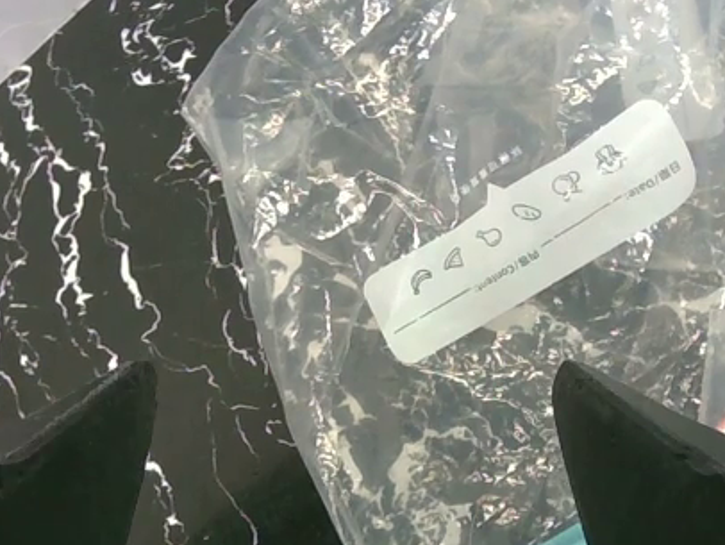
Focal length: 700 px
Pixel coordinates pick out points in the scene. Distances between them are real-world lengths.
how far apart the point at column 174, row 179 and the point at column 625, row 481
Taking depth into account, the point at column 174, row 179 and the point at column 625, row 481 are 39.3 centimetres apart.
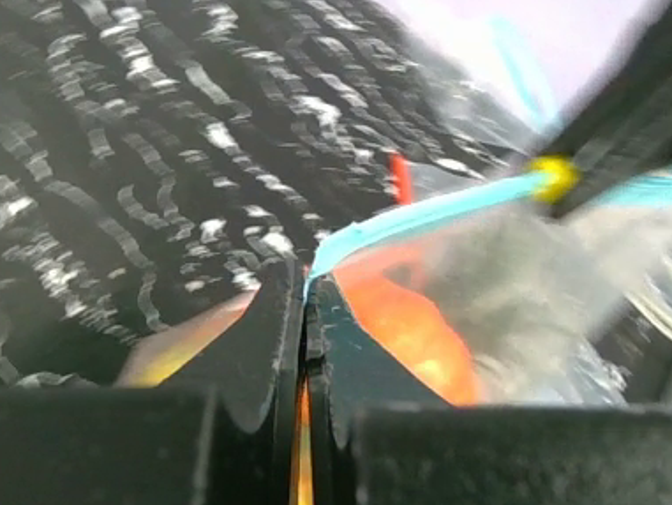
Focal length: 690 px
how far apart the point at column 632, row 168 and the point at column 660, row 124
Taking depth into account, the point at column 632, row 168 and the point at column 660, row 124 are 1.5 centimetres apart.
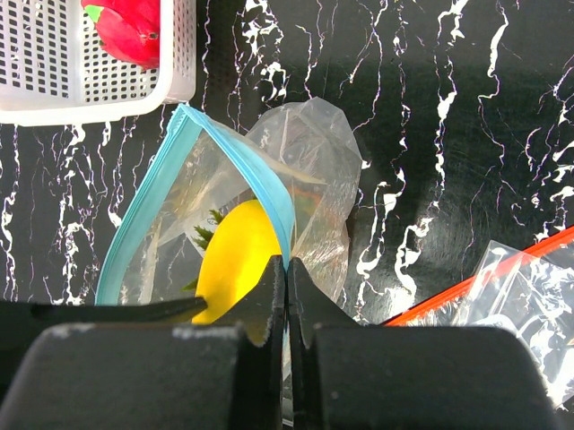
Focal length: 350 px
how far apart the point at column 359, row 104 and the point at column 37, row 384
Taking depth into account, the point at column 359, row 104 and the point at column 37, row 384 are 38.2 centimetres apart.
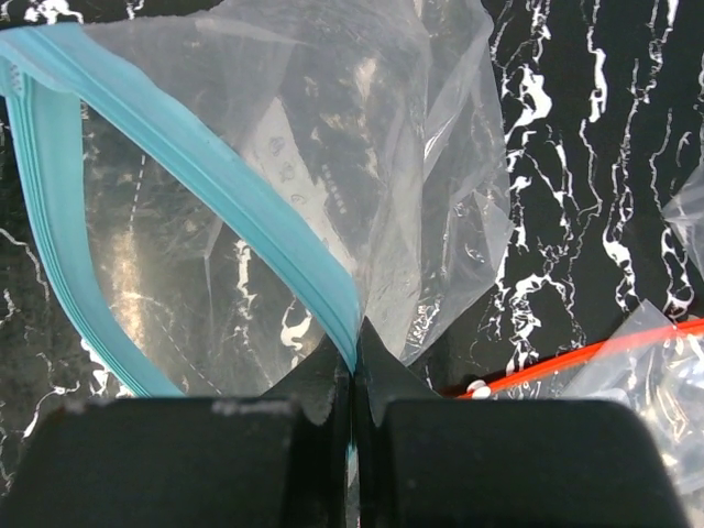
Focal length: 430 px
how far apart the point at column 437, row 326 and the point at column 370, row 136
Taking depth into account, the point at column 437, row 326 and the point at column 370, row 136 are 14.6 centimetres apart.
